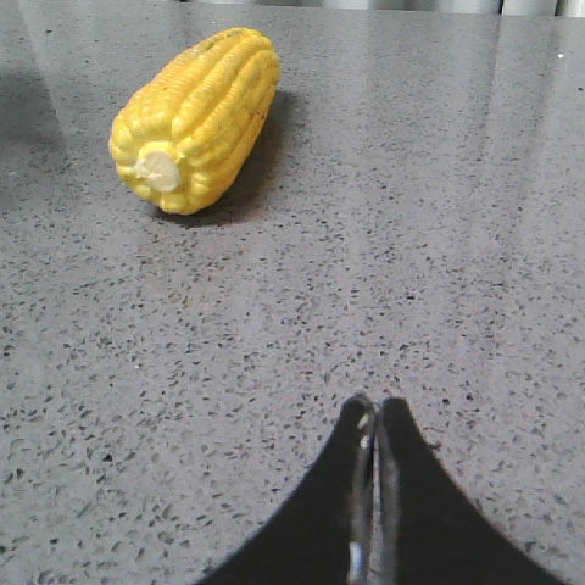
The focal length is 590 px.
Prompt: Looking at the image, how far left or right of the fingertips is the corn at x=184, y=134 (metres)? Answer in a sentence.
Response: For the fingers to line up with the corn at x=184, y=134, the hand should shift 0.070 metres to the left.

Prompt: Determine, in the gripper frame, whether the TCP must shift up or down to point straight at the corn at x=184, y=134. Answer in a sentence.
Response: For pointing at the corn at x=184, y=134, the required vertical shift in the tool frame is up.

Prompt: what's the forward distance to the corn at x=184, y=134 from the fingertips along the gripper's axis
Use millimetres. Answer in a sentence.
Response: Measured along the approach axis, the fingertips are short of the corn at x=184, y=134 by 133 millimetres.

